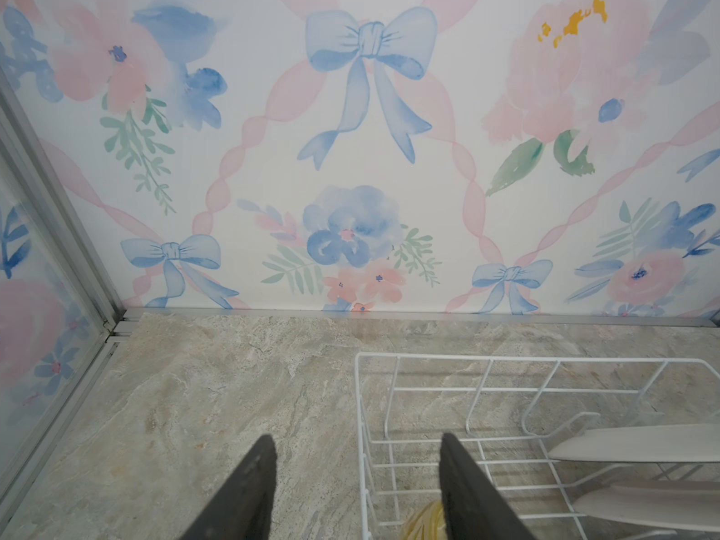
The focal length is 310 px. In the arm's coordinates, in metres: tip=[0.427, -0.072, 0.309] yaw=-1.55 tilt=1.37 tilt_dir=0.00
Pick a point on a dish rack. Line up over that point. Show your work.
Dish rack: at (514, 404)
Spot straight below the gripper: below the picture
Offset right in the picture ≈ 0.260 m
Offset up in the picture ≈ 0.193 m
Picture right, in the arm's axes = (cos(yaw), sin(yaw)) = (cos(-1.55), sin(-1.55)) = (0.021, -1.000)
Picture up, in the arm's axes = (-sin(yaw), cos(yaw)) = (1.000, 0.021)
Move = offset right · picture right + offset up · picture up = 0.260 · (0.021, -1.000) + 0.193 · (1.000, 0.021) = (0.198, -0.256) m
Goal = tip + move = (0.427, -0.072) + (0.198, -0.256) = (0.625, -0.328) m
Length of the move = √(0.198² + (-0.256)²) = 0.324 m
Already lined up (within 0.02 m)? 0.324 ≥ 0.02, so no
